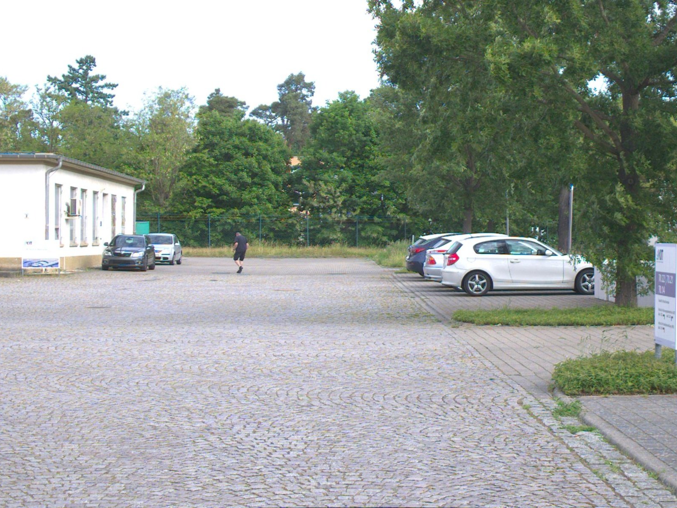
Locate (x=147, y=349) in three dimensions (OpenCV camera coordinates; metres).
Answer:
(-2.45, 1.22, 18.64)

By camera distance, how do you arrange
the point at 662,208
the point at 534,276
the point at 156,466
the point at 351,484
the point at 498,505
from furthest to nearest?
the point at 534,276 → the point at 662,208 → the point at 156,466 → the point at 351,484 → the point at 498,505

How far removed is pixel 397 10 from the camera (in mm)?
24377

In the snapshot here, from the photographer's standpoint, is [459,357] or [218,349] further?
[218,349]

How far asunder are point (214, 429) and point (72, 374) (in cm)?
470

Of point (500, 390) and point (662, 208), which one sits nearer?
point (500, 390)

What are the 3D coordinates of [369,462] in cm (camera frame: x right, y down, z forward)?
(21, 138, 966)

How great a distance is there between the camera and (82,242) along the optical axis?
186 ft

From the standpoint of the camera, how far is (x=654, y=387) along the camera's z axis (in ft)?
43.2

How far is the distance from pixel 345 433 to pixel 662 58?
44.3 feet

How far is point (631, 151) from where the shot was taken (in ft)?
79.8

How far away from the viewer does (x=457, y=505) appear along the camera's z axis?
8.07 metres

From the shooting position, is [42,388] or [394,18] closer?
[42,388]

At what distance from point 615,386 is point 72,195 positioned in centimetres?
4436

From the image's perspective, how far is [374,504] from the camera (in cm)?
811

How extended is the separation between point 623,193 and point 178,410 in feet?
41.4

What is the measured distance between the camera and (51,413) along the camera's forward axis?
12.1m

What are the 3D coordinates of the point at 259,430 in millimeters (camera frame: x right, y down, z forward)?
(-612, 1355, 11217)

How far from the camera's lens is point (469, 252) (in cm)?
3426

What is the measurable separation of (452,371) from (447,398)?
277cm

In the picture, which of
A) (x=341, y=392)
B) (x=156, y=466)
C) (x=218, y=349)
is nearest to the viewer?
(x=156, y=466)

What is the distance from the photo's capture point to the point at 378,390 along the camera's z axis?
540 inches

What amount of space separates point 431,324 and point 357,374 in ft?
27.3
